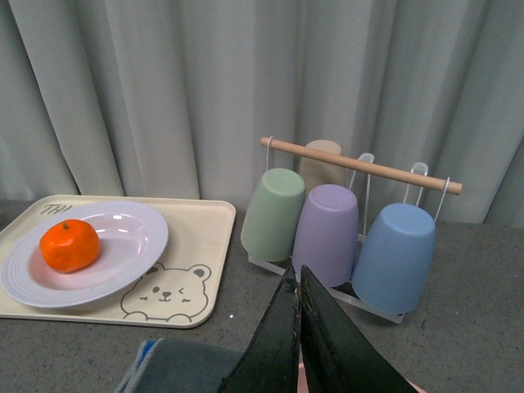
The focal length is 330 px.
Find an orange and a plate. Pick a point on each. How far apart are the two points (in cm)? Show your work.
Orange: at (70, 246), depth ≈ 45.5 cm
Plate: at (132, 229), depth ≈ 55.5 cm
Gap in the image plane ≈ 5.1 cm
Depth gap = 55.5 - 45.5 = 10.0 cm
Distance = √(gap in the image plane² + depth gap²) = √(5.1² + 10.0²) = 11.2 cm
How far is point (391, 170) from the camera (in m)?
0.386
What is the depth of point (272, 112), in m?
0.510
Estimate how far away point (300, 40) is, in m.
0.480
